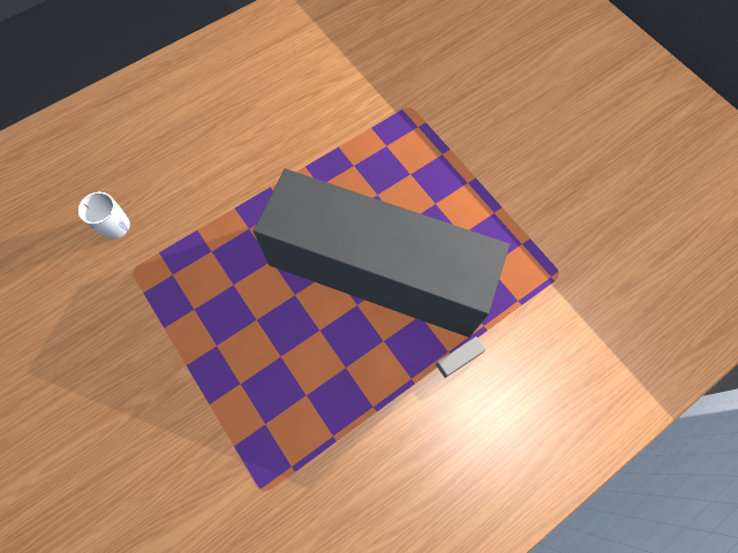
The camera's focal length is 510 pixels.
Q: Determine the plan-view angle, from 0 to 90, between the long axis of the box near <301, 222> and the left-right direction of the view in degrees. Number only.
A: 20
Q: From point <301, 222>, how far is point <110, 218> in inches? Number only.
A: 9.4
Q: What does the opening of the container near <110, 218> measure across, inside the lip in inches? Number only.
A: 1.5
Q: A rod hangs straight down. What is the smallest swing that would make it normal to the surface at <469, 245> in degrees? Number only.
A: 0
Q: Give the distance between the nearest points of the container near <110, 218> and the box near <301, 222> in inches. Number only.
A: 7.2
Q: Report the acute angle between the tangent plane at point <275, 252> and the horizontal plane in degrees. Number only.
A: 90
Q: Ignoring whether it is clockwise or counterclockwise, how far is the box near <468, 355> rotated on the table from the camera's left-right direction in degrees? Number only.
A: 33
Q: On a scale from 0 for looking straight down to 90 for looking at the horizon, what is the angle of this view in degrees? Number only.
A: 20
